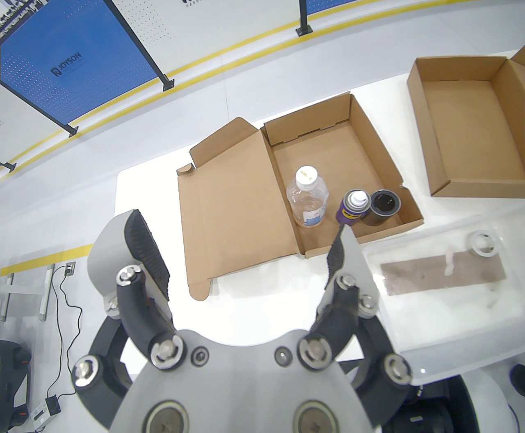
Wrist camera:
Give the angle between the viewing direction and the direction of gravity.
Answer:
Roughly 21°
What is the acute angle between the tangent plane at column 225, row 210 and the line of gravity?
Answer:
Roughly 77°
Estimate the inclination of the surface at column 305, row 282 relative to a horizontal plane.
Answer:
Roughly 0°
